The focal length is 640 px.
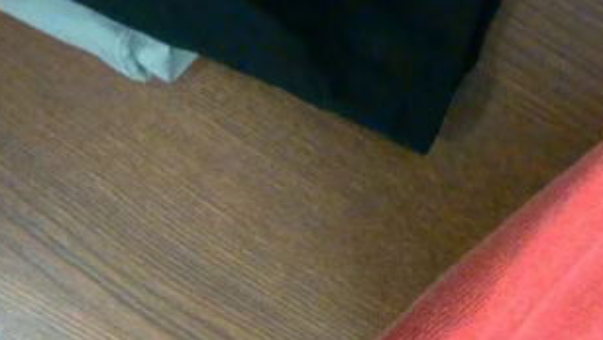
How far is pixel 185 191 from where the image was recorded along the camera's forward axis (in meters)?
0.285

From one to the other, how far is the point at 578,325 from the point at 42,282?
233mm

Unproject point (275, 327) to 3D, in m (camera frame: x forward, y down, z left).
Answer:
(0.281, 0.070, 0.011)

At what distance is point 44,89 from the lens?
29.1 cm

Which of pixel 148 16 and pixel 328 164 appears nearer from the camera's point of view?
pixel 148 16

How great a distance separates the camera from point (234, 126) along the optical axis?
0.285 m

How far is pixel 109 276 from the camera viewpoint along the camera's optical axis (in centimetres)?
28.6

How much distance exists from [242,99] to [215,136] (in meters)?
0.020

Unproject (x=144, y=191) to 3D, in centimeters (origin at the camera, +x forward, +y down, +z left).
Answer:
(28.7, 1.0, 7.0)

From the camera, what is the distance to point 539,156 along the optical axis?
278mm

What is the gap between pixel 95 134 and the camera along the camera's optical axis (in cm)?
28.9

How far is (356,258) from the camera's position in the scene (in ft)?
0.919

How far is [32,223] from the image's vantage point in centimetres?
28.9

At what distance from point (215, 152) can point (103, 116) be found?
0.052 metres

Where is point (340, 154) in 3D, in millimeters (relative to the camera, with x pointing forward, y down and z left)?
(282, -6, -17)

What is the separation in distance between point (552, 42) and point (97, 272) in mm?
225

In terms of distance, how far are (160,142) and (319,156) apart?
0.232 ft

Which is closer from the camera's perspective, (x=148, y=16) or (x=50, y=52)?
(x=148, y=16)

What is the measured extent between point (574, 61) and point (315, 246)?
13.9 cm

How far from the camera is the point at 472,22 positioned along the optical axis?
25.9 centimetres
